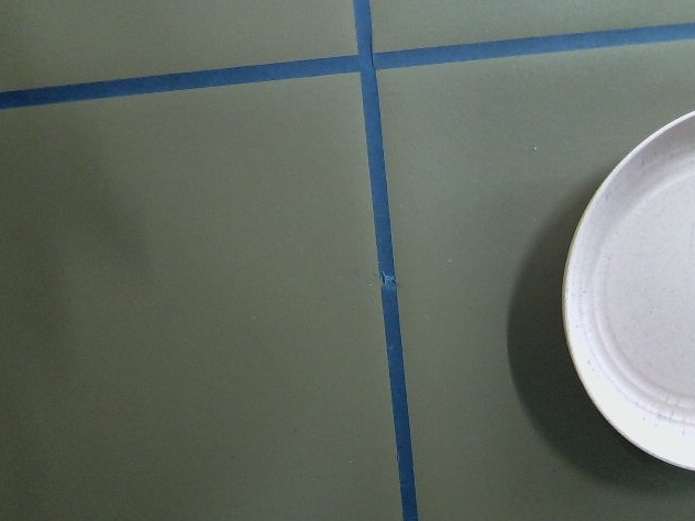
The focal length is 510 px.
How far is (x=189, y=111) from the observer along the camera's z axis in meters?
0.311

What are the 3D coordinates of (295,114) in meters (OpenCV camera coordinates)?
(-0.032, -0.089, 0.312)

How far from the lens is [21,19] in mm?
304

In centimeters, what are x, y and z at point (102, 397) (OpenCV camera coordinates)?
(-15.7, 8.8, 32.8)

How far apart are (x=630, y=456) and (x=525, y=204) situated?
18.4 cm

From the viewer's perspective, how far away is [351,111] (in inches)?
12.31

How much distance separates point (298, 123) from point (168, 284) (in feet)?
0.423

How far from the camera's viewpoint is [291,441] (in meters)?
0.333

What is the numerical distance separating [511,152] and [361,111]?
9.6 centimetres

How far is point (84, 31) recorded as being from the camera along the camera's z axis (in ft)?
1.002

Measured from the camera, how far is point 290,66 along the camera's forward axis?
0.309m

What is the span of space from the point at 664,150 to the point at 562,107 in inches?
2.62

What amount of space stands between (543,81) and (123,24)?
25.5cm

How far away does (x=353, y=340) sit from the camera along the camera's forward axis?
1.074 ft

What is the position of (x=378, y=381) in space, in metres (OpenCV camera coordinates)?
(0.020, 0.079, 0.330)

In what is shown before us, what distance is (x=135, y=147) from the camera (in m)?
0.313

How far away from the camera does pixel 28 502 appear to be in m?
0.334

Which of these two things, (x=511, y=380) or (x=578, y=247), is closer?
(x=578, y=247)

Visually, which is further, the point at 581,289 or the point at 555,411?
the point at 555,411

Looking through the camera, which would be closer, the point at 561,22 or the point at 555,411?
the point at 561,22

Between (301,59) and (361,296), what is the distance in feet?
0.489
